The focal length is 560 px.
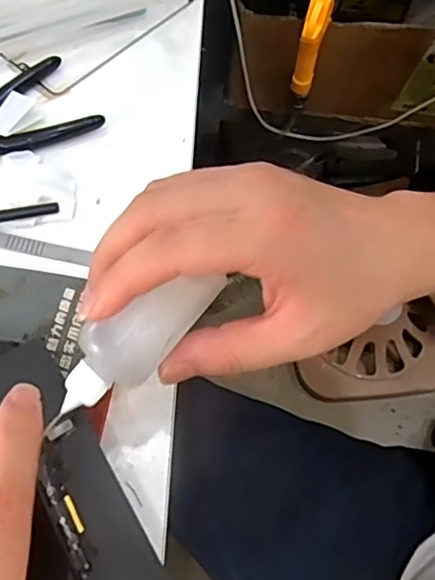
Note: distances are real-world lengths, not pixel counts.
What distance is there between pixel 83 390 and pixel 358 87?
0.521 m

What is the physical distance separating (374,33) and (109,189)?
36.0 cm

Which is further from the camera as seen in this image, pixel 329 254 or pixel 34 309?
pixel 34 309

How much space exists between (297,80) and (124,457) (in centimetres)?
43.9

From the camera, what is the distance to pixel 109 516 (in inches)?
9.45

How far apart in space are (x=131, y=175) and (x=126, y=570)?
0.213 metres

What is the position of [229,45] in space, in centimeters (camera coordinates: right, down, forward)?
(1.3, -26.4, 56.8)

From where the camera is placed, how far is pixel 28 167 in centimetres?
33.1

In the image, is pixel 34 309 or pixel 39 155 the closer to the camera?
pixel 34 309

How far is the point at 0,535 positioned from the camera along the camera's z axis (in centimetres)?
16.8

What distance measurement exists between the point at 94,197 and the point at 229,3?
30.1 centimetres

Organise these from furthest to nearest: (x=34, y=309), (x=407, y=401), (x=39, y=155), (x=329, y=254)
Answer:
(x=407, y=401) > (x=39, y=155) > (x=34, y=309) > (x=329, y=254)

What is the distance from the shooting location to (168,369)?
0.788 ft

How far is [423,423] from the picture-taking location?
1068 millimetres

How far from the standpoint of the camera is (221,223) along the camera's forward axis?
21.0 cm

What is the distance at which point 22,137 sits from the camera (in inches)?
13.33

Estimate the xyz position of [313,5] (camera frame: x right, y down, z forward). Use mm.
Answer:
(89, -260, 480)

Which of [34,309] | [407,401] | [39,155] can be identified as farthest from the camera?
[407,401]

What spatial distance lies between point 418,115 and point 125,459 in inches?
21.52

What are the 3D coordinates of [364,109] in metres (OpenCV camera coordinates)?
(0.176, -0.217, 0.653)

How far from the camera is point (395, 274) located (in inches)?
9.40

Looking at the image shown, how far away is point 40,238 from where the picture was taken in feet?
1.053

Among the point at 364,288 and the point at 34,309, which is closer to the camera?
the point at 364,288
